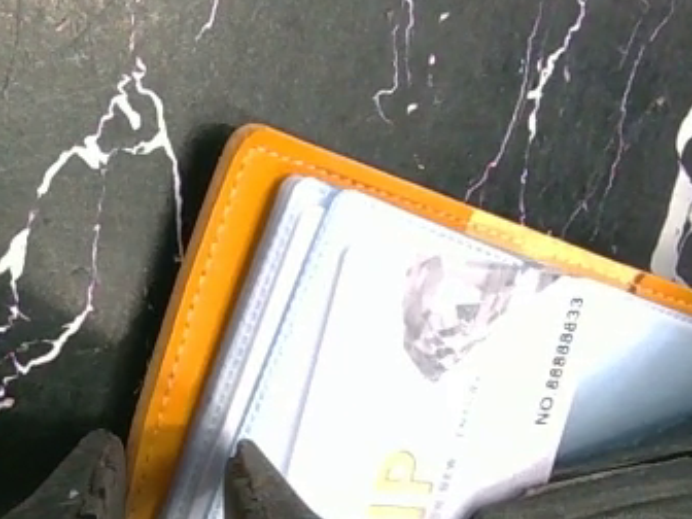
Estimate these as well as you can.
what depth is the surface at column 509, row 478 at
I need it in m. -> 0.18 m
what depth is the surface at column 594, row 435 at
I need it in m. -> 0.19 m
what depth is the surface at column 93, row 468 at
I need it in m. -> 0.12 m
